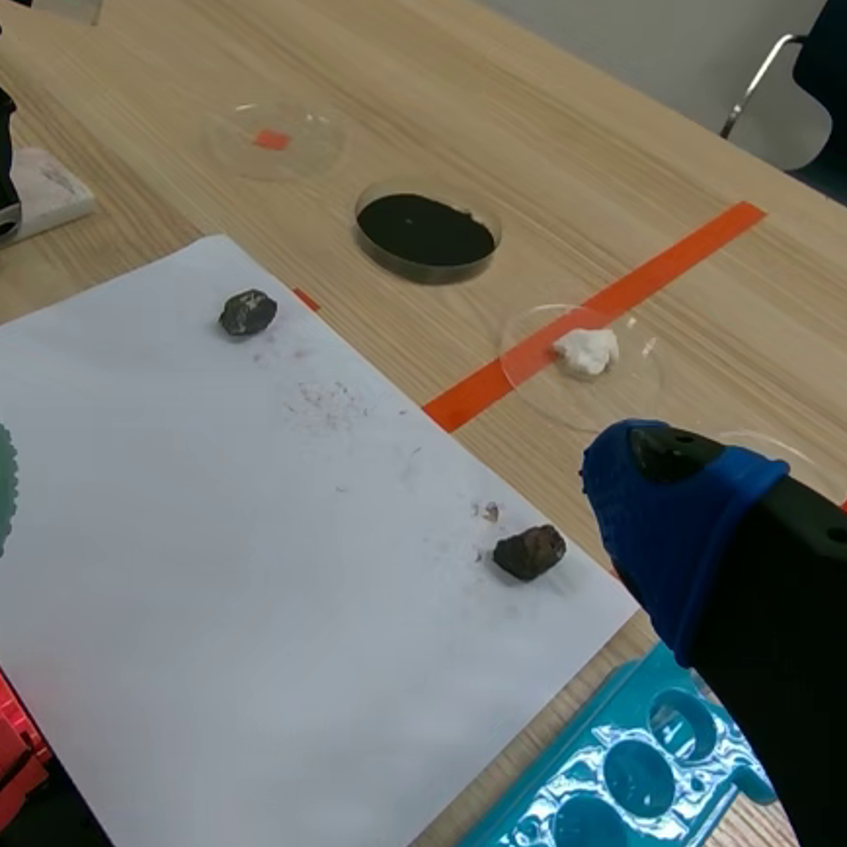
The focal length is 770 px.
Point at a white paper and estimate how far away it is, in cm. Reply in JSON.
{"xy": [246, 611], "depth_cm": 29.3}
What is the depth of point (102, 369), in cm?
35.8
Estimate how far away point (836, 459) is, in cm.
38.0
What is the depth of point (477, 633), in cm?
29.9
